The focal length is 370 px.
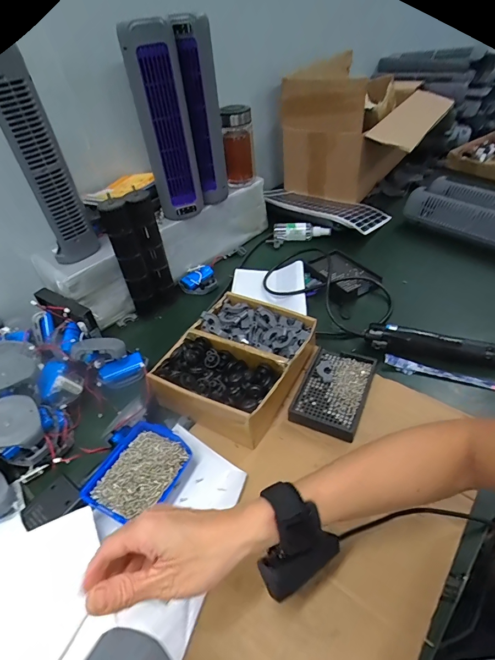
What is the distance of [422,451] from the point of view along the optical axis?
1.009 feet

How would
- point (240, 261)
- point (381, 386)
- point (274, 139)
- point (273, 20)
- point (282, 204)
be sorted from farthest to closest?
point (273, 20)
point (274, 139)
point (282, 204)
point (240, 261)
point (381, 386)

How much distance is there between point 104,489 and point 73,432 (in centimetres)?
14.2

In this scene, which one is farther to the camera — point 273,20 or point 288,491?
point 273,20

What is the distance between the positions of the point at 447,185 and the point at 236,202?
614 millimetres

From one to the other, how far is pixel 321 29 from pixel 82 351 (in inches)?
47.20

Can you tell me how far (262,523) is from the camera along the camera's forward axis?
286mm

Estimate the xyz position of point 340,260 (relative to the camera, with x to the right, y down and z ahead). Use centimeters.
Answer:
(19.8, -14.8, 77.8)

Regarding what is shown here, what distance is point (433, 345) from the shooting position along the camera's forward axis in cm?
56.5

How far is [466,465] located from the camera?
300mm

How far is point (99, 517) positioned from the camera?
40.3cm

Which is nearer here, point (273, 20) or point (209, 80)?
point (209, 80)

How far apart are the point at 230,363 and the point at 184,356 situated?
0.070 metres

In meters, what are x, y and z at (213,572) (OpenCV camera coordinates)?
(-0.026, 0.180, 0.271)

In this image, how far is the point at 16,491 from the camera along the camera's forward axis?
46.4 cm

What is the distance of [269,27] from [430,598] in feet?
5.211

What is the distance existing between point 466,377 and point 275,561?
0.400 metres

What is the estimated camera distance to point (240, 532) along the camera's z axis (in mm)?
283

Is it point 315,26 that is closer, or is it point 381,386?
point 381,386

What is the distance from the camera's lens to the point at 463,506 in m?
0.409

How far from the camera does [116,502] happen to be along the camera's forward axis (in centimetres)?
40.5

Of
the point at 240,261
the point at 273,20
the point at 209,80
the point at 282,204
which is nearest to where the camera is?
the point at 209,80

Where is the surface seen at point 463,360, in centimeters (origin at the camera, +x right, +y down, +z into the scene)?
(33.0, 4.7, 55.7)
